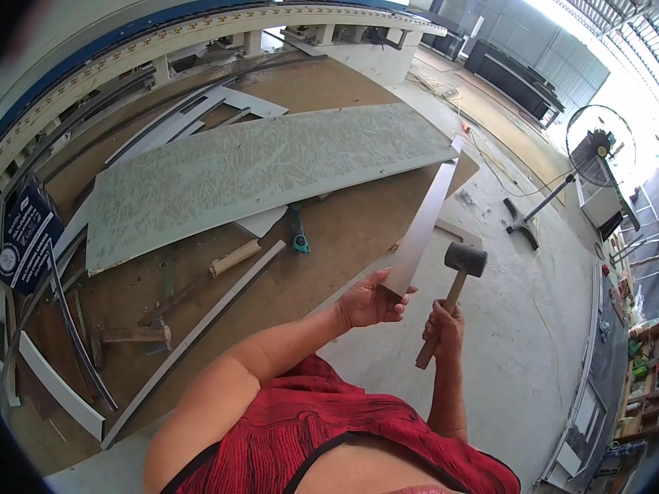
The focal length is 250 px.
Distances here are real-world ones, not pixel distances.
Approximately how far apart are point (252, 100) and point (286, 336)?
2.747ft

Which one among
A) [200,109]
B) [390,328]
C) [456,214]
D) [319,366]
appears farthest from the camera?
[456,214]

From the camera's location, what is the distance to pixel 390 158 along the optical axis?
2.362 feet

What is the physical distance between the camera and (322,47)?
1310 mm

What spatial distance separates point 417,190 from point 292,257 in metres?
0.448

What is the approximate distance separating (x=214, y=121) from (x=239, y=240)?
47.8 centimetres

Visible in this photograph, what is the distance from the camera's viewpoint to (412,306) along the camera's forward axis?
47.14 inches

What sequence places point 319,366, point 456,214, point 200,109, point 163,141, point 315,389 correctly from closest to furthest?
point 315,389 → point 319,366 → point 163,141 → point 200,109 → point 456,214

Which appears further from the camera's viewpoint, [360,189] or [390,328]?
[390,328]

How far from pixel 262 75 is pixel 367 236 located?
0.900 meters

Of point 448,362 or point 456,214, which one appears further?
point 456,214

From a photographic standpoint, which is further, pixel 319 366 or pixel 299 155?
pixel 299 155

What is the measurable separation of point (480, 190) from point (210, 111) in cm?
196.0

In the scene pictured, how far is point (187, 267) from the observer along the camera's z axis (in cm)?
50.2

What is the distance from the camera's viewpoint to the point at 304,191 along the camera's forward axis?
2.000ft

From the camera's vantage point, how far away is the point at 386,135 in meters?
0.781

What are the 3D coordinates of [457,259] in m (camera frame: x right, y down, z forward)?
(0.253, 0.027, 0.458)

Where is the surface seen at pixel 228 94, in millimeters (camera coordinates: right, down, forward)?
(-406, -586, 800)

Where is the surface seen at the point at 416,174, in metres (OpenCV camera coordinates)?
(0.277, -0.232, 0.755)

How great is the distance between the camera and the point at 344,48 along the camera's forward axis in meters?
1.387

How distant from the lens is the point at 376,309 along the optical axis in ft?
1.406

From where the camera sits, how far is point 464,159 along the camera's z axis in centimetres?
89.6

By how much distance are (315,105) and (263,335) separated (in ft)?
2.859
